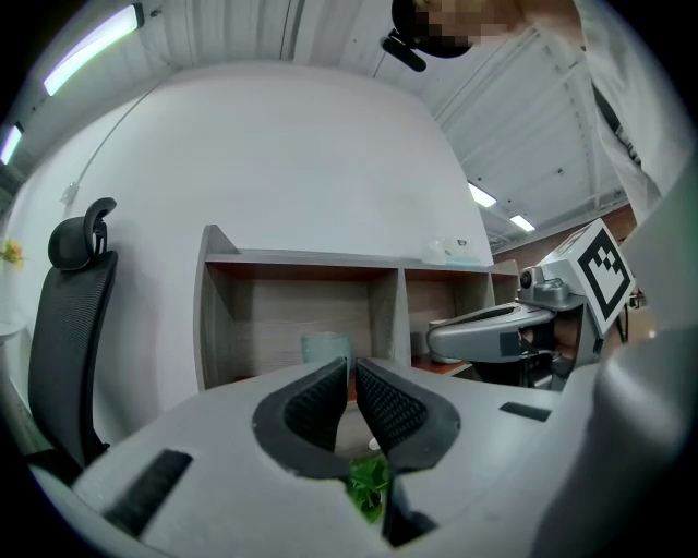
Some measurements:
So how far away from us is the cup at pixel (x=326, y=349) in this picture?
The camera is 8.1 inches from the cup at pixel (x=326, y=349).
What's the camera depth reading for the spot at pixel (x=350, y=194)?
About 17.3 inches.
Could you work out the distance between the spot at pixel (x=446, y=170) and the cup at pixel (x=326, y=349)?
Straight line: 36.5 inches.
